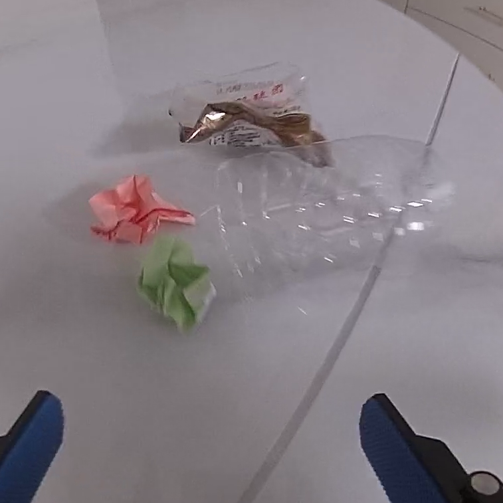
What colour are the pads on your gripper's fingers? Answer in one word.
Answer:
Blue
Please tell me the depth of the green paper ball seen at (175, 288) as seen from the camera.
Answer:
19.5cm
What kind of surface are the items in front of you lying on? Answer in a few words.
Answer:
A smooth, whitish surface
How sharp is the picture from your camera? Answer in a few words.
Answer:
Slightly soft and grainy
Tell me if the green paper ball seen at (175, 288) is wider than 6cm. True or false?
Answer:
false
